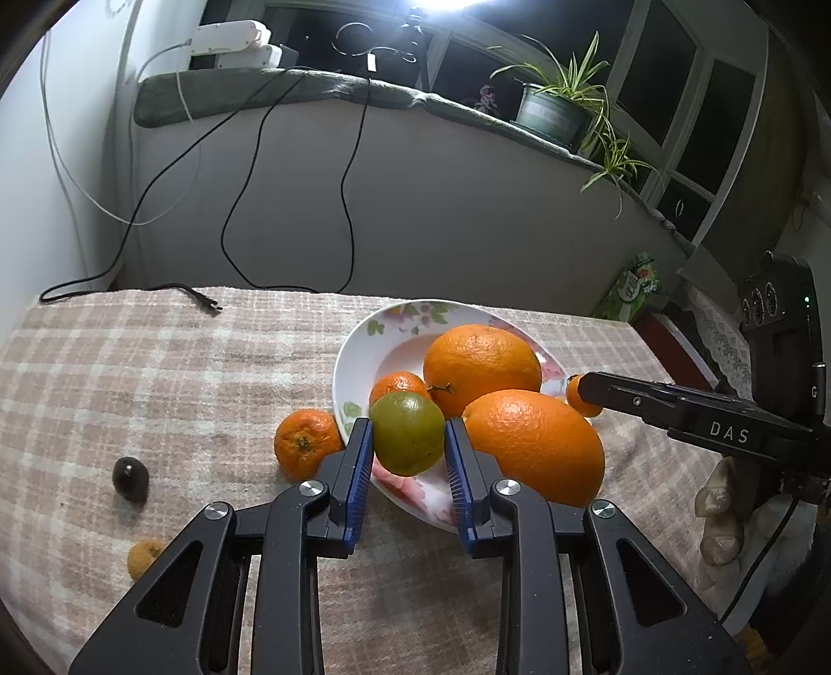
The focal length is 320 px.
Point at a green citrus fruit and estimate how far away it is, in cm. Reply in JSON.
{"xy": [408, 434], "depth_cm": 11.2}
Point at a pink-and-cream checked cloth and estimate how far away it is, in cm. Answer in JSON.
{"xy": [156, 374], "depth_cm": 16.3}
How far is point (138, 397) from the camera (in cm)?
14.7
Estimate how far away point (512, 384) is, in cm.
16.3
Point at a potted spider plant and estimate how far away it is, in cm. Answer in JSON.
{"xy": [559, 104], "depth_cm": 44.4}
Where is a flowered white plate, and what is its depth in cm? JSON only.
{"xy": [347, 364], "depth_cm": 18.3}
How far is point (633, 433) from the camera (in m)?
0.254
